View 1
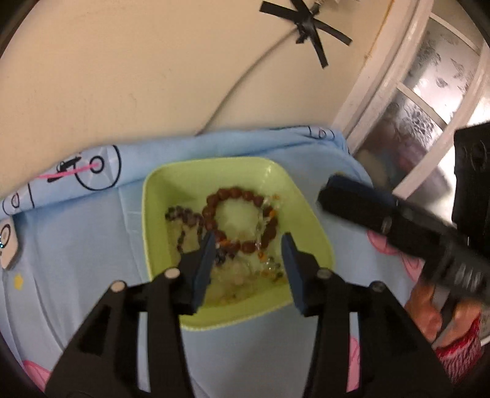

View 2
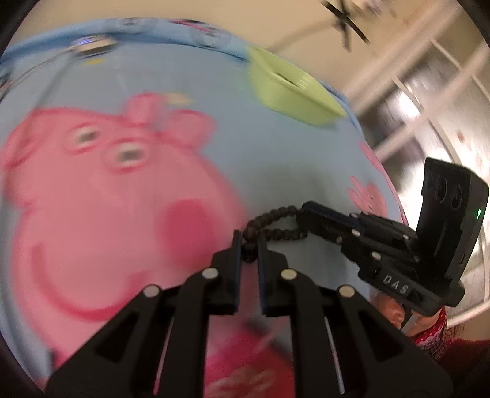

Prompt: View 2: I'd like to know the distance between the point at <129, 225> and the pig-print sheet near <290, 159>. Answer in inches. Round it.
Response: 7 in

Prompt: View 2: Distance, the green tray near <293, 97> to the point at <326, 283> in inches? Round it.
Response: 9 in

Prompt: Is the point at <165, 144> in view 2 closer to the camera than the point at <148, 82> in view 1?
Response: yes

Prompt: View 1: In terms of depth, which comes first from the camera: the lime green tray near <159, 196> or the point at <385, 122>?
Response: the lime green tray near <159, 196>

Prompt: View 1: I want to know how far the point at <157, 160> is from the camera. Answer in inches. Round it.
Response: 9 in

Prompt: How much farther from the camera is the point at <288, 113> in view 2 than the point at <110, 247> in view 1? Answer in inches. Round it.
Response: 4 in

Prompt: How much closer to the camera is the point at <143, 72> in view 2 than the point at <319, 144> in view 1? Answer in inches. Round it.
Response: 8 in

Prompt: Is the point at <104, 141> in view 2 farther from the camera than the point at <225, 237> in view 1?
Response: no

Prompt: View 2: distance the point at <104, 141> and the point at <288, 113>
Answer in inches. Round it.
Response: 10 in

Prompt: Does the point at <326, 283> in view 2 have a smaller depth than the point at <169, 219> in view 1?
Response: yes

